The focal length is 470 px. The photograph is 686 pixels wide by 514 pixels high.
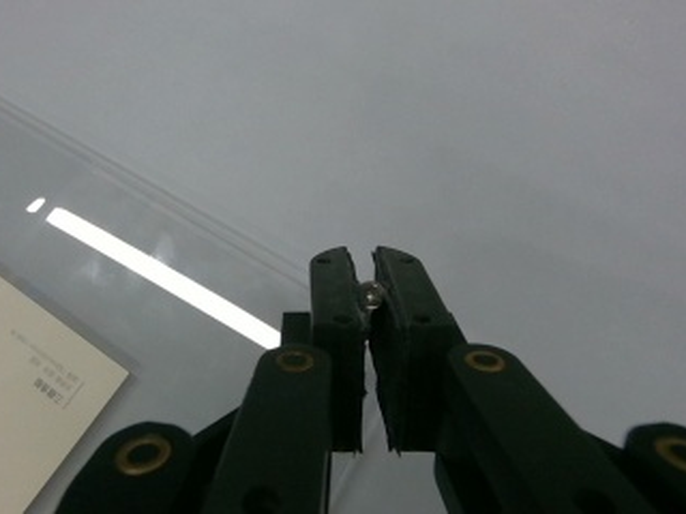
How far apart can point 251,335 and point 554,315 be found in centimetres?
9.8

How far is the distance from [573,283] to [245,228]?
11.2 centimetres

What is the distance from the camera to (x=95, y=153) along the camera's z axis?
0.557 ft

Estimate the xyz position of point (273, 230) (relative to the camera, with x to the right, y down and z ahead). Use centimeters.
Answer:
(-2.4, -0.9, 16.2)

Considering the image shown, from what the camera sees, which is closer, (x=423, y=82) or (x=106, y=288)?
(x=106, y=288)

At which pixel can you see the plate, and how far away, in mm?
[28,183], 166 mm

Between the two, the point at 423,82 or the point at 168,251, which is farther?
the point at 423,82

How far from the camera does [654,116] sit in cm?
17.9

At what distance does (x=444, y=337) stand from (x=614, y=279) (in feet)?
0.359

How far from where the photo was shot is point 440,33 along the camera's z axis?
0.189 m

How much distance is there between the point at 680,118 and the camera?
179mm

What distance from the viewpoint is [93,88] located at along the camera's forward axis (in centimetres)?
17.9

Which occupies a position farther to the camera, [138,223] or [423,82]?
[423,82]

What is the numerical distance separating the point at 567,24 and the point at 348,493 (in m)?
0.194

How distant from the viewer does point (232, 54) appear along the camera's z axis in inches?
7.28

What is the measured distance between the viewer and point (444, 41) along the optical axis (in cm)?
18.8

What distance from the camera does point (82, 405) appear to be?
0.141m

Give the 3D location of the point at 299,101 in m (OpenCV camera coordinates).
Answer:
(-0.017, -0.060, 0.178)

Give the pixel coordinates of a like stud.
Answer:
(367, 294)
